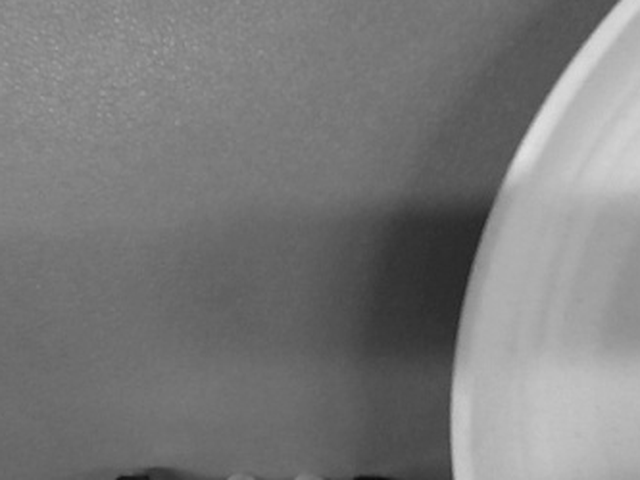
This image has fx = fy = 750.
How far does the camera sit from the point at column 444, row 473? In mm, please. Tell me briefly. Maybe 152 millimetres.
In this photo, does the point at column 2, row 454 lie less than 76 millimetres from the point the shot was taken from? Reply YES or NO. NO
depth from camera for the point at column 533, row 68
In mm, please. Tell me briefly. Close to 141 millimetres.
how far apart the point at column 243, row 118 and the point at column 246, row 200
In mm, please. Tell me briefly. It's about 16 millimetres.
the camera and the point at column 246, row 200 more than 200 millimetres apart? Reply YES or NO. NO
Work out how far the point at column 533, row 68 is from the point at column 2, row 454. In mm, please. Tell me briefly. I'd say 137 millimetres.
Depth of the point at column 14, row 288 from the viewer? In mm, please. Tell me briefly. Around 156 millimetres.
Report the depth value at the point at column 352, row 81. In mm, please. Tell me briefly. That's 145 millimetres.
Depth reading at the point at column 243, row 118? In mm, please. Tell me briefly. It's roughly 148 millimetres from the lens.
